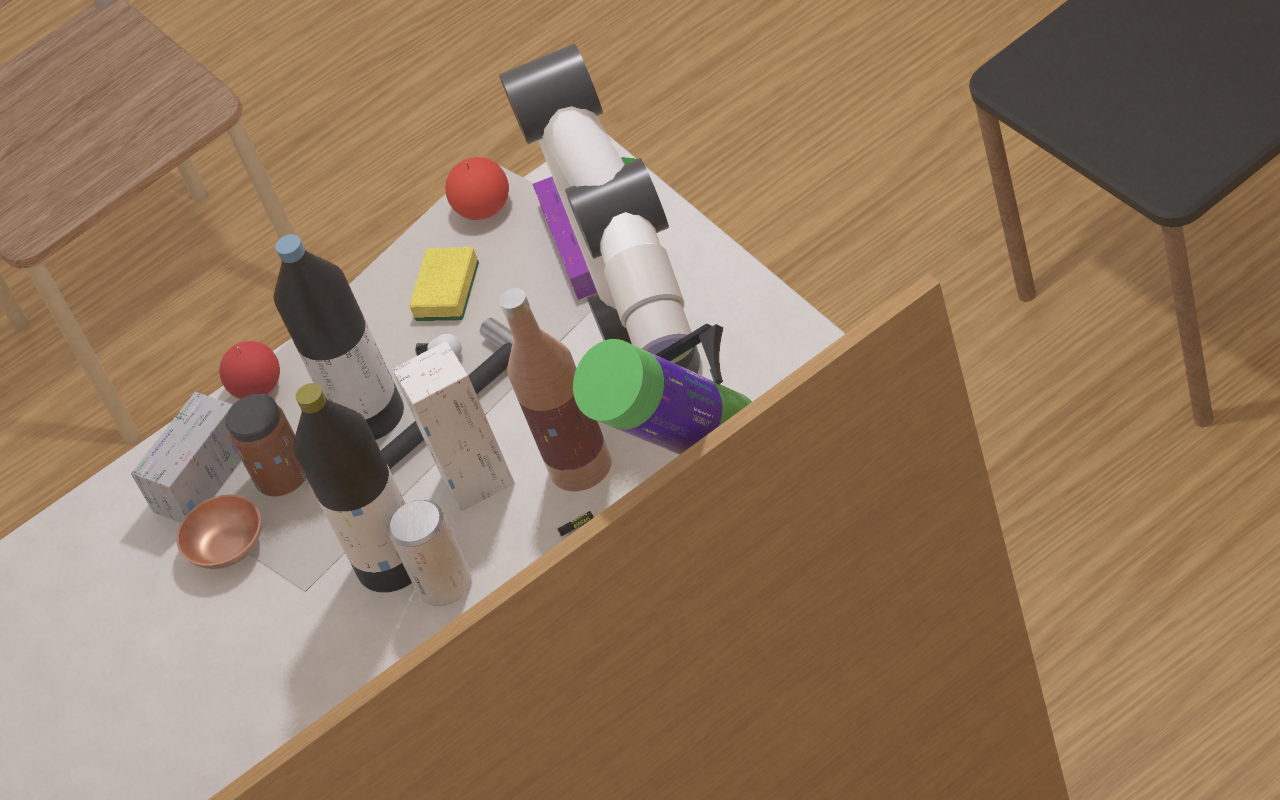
The camera is separated from the sponge at (444, 284) by 3.88 metres.
The camera is separated from the spot at (760, 454) by 3.35 metres.
The depth at the box at (188, 459) is 3.72 metres.
The camera is separated from the bowl at (219, 531) by 3.73 metres.
The jar at (265, 444) is at a depth of 3.68 metres.
